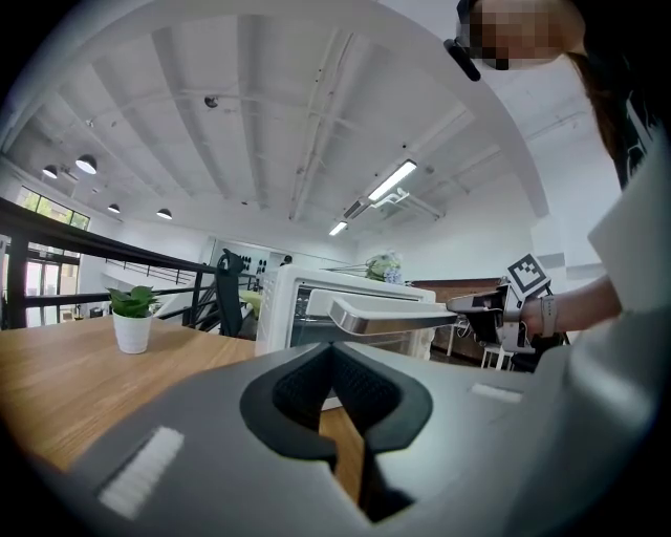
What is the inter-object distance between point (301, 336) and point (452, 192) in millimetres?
3828

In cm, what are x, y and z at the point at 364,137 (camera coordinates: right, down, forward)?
(56.0, -216.1, 221.8)

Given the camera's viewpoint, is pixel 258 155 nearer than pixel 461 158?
No

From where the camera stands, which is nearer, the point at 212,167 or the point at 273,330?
the point at 273,330

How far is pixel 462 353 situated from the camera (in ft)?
6.835

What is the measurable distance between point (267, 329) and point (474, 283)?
10.676 feet

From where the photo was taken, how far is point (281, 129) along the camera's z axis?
2.292 m

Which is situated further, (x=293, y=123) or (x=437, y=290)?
(x=437, y=290)

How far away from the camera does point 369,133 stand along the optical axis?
2114 mm

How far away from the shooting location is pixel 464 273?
2.381 metres

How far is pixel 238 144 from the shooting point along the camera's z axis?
2.689 metres

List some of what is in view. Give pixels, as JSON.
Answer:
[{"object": "door handle", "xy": [388, 314]}]

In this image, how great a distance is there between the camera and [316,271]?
23.8cm

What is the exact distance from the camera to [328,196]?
418.9 cm

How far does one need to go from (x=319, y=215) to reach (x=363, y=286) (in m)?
5.423

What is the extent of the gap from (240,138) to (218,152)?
48.15 inches

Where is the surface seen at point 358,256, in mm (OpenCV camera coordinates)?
(1097, -365, 6398)

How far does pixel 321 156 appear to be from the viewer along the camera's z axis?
9.050ft
